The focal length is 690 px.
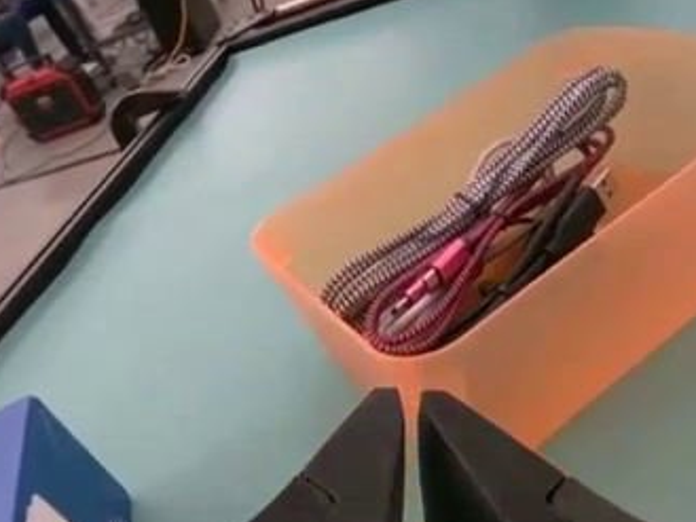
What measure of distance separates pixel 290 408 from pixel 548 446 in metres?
0.124

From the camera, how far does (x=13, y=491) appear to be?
22.5cm

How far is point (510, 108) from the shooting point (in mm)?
342

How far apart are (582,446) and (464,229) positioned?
0.103 meters

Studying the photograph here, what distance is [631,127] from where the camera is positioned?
32.4 centimetres

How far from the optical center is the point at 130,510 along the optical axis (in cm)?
29.4

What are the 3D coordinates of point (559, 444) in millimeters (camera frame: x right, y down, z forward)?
(75, 65, 240)

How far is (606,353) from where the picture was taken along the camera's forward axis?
240mm

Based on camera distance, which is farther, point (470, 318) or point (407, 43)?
point (407, 43)

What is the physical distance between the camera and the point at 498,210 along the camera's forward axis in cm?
28.7

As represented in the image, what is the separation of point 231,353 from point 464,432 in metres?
0.296

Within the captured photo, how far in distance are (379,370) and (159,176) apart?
47.9 centimetres

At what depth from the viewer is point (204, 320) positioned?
1.345 feet

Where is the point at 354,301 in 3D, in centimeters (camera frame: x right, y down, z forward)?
(0.3, 1.7, 28.1)

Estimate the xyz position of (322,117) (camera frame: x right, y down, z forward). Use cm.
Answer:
(-2.2, -12.5, 60.7)

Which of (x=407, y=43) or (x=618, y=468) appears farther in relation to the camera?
(x=407, y=43)

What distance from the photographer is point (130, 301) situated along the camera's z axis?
46.3 centimetres

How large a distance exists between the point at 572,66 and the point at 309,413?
21.1cm

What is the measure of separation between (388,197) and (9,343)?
31.1cm

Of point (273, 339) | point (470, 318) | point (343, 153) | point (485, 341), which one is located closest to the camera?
point (485, 341)

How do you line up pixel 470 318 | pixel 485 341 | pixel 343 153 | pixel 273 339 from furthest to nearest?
pixel 343 153
pixel 273 339
pixel 470 318
pixel 485 341

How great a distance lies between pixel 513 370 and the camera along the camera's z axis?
215 mm

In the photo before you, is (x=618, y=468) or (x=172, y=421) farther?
(x=172, y=421)
